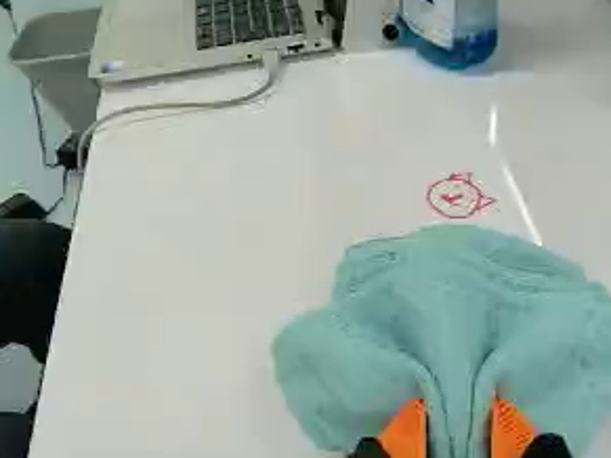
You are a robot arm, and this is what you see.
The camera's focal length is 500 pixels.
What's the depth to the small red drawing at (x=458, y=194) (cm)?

37.4 cm

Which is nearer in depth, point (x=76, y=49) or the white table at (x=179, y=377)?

The white table at (x=179, y=377)

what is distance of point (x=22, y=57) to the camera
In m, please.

1.647 m

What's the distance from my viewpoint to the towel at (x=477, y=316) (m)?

0.203 m

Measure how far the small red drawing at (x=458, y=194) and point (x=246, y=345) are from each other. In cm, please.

18.6 cm

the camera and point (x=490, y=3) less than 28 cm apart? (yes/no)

No

